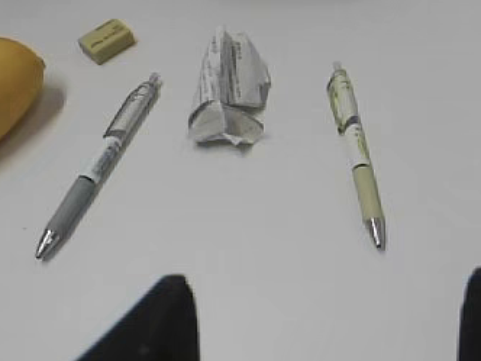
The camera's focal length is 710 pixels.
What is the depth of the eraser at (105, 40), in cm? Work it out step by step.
Real span ~ 3.3 cm
Edges: (88, 52), (128, 27)
Span in the image = sqrt((128 - 88)**2 + (52 - 27)**2) = 47 px
Distance from the camera = focal length * real span / span in the image = 710 * 3.3 / 47 = 49.9 cm
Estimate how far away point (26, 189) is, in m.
0.429
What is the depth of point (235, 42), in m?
0.453
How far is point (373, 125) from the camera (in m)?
0.449
